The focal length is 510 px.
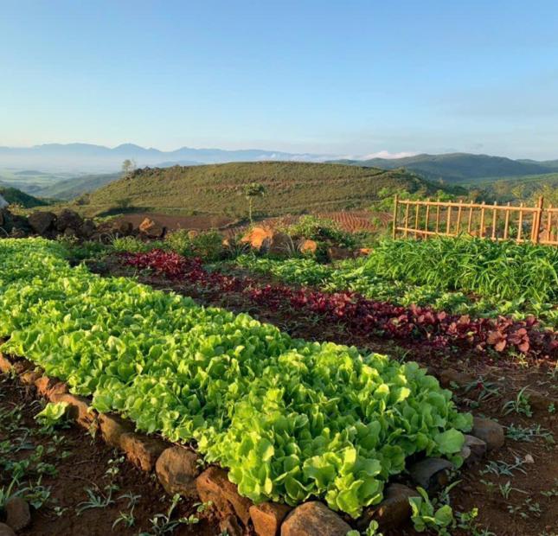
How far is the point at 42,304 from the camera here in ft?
14.5

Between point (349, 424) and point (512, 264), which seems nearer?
point (349, 424)

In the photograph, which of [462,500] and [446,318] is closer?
[462,500]

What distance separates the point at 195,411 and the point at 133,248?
299 inches

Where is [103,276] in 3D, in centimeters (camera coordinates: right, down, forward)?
(-259, 12, 757)

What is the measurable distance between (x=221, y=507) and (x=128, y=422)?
853 millimetres

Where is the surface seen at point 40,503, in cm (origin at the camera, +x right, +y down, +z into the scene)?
(-110, 108, 236)

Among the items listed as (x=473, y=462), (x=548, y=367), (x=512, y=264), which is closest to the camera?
(x=473, y=462)

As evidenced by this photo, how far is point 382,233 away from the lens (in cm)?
1201

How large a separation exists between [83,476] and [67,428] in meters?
0.53

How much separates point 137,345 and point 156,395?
0.59 meters

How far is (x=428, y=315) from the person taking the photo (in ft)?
14.6

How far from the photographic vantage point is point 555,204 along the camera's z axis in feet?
49.3

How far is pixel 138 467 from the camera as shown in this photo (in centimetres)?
258

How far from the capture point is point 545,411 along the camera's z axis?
119 inches

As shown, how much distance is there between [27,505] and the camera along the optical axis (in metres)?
2.31

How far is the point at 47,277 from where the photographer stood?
19.0 ft

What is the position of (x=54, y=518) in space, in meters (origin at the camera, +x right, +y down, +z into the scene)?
(-1.00, 1.12, 2.30)

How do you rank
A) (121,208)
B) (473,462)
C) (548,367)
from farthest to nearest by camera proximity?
(121,208) → (548,367) → (473,462)

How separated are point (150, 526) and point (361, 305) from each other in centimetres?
313

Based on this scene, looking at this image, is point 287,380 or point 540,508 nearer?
point 540,508

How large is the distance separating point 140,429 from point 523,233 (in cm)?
1063

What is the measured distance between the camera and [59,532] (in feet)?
7.26
